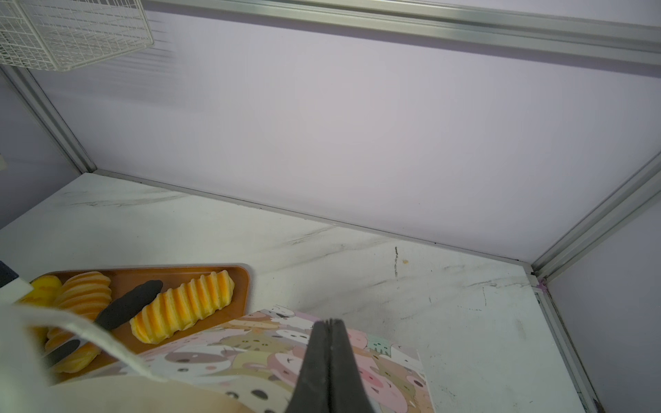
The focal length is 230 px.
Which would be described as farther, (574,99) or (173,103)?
(173,103)

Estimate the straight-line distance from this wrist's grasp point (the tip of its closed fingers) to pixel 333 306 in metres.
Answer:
0.351

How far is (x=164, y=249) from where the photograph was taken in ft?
1.568

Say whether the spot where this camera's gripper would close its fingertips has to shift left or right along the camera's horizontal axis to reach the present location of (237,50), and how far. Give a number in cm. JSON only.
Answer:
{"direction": "left", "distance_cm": 14.5}

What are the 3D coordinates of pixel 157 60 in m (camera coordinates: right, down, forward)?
(-0.307, -0.238, 0.420)

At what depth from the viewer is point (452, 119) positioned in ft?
1.223

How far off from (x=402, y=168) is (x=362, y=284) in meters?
0.226

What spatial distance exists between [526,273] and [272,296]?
1.737ft

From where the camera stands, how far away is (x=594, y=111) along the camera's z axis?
32.7 cm

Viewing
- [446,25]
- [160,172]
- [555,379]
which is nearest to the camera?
[446,25]

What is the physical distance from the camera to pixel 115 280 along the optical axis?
422 mm

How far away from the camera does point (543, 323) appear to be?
0.419 metres

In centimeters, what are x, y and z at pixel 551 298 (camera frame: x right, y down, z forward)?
(48.4, 20.1, 49.4)

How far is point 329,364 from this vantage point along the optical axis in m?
0.072

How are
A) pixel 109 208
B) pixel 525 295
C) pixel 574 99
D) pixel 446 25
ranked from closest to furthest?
pixel 446 25
pixel 574 99
pixel 525 295
pixel 109 208

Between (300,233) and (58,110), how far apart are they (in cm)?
64.8

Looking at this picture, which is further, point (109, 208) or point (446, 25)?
point (109, 208)

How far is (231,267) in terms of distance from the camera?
44.6 cm

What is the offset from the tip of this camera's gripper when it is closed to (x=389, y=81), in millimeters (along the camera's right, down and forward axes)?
(99, -221, 264)

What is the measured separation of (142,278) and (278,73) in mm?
429

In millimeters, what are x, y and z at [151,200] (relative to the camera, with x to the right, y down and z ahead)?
(-429, 3, 568)

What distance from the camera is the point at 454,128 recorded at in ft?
1.255

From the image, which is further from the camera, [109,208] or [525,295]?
[109,208]

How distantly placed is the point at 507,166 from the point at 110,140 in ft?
2.897

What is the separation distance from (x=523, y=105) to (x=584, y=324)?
0.406 meters

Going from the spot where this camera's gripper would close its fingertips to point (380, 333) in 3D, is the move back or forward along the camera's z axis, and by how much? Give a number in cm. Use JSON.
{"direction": "forward", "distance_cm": 29.9}

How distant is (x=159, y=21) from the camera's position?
0.377m
